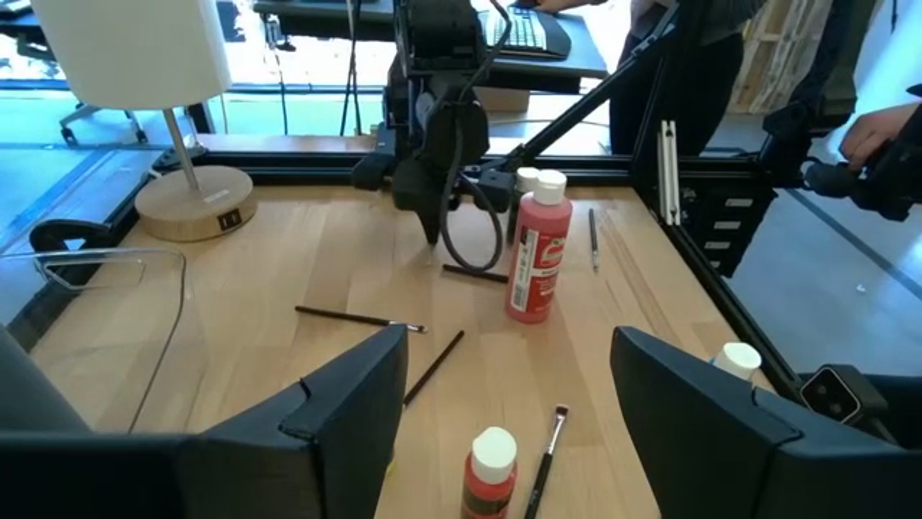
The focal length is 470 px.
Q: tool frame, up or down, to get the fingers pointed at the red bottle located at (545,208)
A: down
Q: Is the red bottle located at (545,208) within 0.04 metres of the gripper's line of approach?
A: nope
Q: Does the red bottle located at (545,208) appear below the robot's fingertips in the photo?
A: nope
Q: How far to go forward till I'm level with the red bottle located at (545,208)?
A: 317 millimetres
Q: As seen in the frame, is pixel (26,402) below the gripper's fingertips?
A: yep
